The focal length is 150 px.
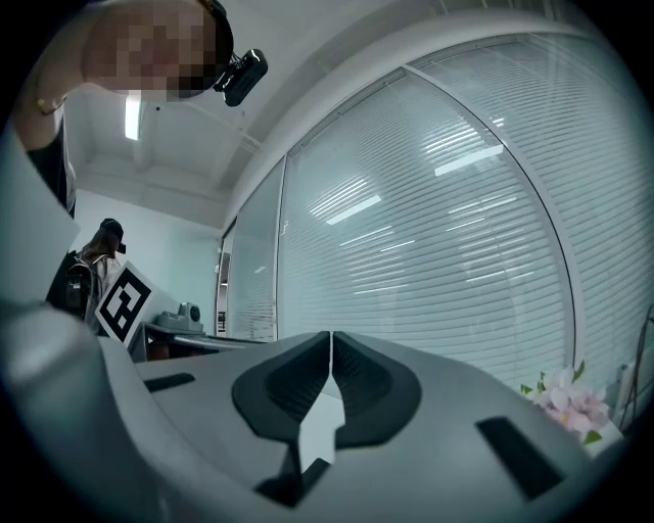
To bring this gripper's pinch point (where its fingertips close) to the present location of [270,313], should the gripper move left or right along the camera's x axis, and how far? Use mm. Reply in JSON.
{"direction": "left", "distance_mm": 307}

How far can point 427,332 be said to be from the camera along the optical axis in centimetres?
33.4

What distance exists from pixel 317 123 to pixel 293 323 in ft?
4.167

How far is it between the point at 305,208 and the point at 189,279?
2137 millimetres

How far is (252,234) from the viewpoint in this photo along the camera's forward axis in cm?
116.2

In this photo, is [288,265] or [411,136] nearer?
[411,136]

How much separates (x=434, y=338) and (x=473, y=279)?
0.174 m

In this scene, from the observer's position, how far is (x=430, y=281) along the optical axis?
0.357 meters

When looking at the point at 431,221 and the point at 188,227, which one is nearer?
the point at 431,221

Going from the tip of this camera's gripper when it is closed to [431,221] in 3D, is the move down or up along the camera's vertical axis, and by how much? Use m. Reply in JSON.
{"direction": "up", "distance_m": 0.155}

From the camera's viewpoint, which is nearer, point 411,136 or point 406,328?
point 406,328

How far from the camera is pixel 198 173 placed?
1989 mm

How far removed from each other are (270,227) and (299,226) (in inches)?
12.57

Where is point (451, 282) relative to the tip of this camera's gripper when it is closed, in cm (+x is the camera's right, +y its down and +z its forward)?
(30.8, 0.8, 21.7)

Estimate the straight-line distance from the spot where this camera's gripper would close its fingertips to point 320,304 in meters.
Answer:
0.489

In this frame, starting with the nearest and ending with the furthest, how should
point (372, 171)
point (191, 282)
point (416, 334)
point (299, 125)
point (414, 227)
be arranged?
point (416, 334) → point (414, 227) → point (372, 171) → point (299, 125) → point (191, 282)

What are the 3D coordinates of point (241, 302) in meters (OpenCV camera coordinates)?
(-0.661, 0.340, 1.050)

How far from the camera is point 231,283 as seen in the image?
1.314 meters

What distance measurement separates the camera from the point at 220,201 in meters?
2.390

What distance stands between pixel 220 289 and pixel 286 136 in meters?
1.981

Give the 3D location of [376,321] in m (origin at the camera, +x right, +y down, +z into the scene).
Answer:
(0.139, 0.188, 0.429)

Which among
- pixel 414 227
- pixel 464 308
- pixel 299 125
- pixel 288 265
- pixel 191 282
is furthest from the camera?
pixel 191 282

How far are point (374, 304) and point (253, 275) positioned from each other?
0.844 meters

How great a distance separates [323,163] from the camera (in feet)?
2.497

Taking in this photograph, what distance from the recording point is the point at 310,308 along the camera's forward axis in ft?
1.986

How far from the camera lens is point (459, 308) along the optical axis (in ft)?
0.980

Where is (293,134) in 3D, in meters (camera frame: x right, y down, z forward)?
(-0.308, -1.064, 1.107)
